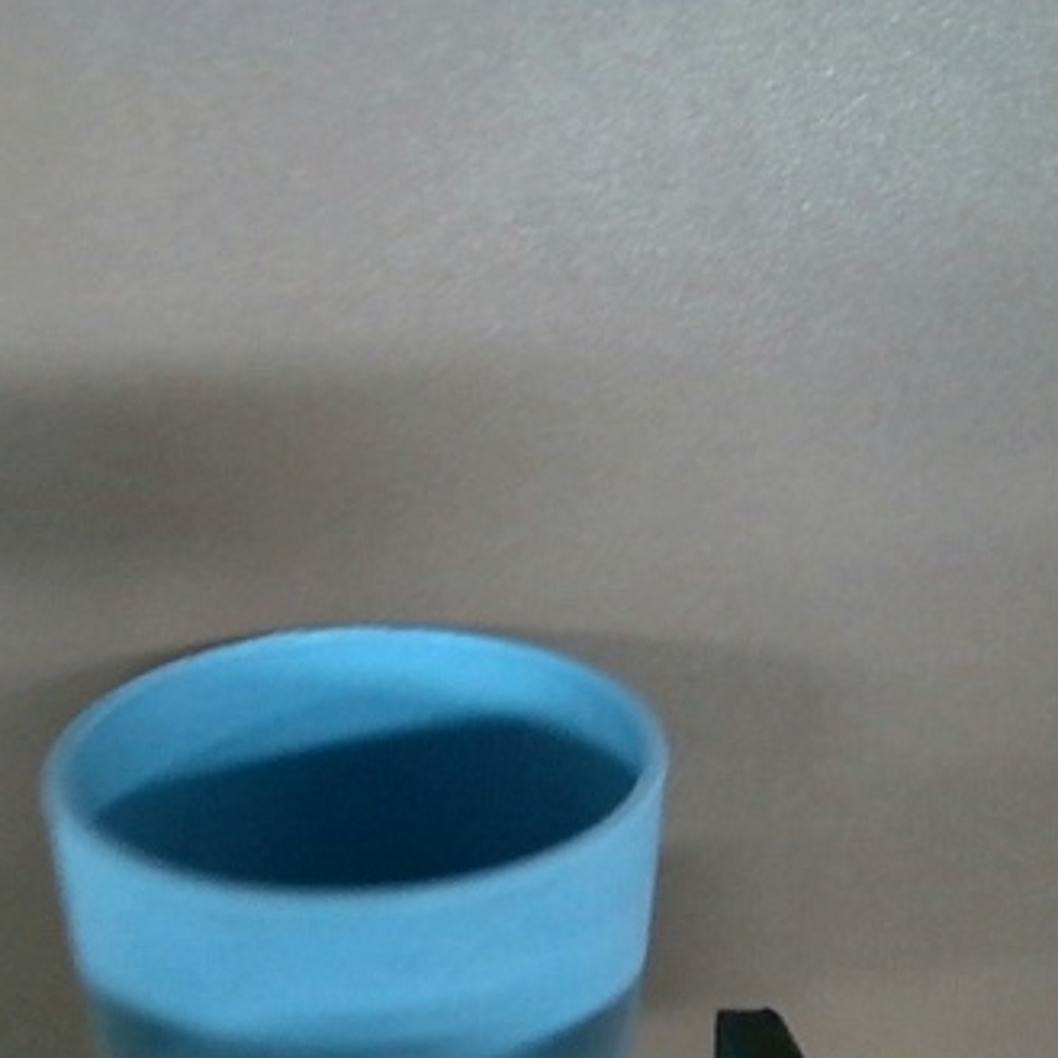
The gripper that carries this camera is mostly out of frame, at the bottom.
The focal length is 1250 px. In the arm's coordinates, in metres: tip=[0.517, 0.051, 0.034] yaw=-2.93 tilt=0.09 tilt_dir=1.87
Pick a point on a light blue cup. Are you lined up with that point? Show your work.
Light blue cup: at (358, 850)
Where the gripper would land: (353, 1043)
Offset right in the image ≈ -0.001 m
Offset up in the image ≈ 0.008 m
Image right, in the arm's axes = (cos(yaw), sin(yaw)) = (cos(-2.93), sin(-2.93)) = (-0.978, -0.210)
Image up, in the arm's axes = (-sin(yaw), cos(yaw)) = (0.210, -0.978)
Move = offset right · image right + offset up · image up = -0.001 · (-0.978, -0.210) + 0.008 · (0.210, -0.978) = (0.003, -0.008) m
Target = tip + move = (0.517, 0.051) + (0.003, -0.008) = (0.520, 0.043) m
Distance to move = √(0.003² + (-0.008)²) = 0.009 m
Lined up (within 0.02 m)? 0.009 < 0.02, so yes
